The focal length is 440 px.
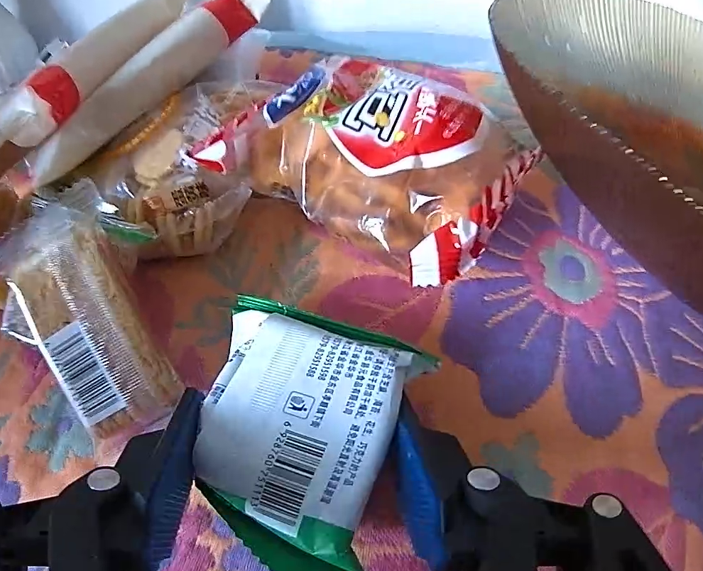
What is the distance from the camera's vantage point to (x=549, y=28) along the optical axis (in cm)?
19.9

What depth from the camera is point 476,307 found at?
0.15m

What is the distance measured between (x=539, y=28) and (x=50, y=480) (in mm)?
303

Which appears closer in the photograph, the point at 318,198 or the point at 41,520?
the point at 41,520

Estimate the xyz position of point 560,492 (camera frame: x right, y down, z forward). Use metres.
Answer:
(0.063, 0.059, 0.107)

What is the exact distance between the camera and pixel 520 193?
186mm

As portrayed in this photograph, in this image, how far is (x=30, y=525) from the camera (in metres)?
0.06

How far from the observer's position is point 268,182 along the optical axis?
15.6 centimetres

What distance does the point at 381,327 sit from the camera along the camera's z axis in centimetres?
14.8

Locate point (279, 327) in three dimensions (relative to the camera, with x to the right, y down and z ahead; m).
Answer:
(-0.021, 0.012, 0.124)

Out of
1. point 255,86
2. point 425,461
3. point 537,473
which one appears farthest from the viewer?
point 255,86

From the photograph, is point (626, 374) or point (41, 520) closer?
point (41, 520)

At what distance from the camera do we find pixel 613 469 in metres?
0.11

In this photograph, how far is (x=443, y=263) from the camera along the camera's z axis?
0.403ft

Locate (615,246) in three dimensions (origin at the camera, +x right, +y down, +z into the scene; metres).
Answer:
(0.115, -0.017, 0.165)

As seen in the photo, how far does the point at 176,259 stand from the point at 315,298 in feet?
0.21

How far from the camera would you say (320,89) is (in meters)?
0.14

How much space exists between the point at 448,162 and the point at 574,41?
175mm

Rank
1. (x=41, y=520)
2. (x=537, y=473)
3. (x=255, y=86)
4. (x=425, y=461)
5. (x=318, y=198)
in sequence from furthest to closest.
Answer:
(x=255, y=86), (x=318, y=198), (x=537, y=473), (x=425, y=461), (x=41, y=520)

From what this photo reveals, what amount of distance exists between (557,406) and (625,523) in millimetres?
64

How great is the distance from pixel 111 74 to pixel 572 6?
0.26 m

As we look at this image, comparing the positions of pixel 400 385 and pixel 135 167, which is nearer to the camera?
pixel 400 385

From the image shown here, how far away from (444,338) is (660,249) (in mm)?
77
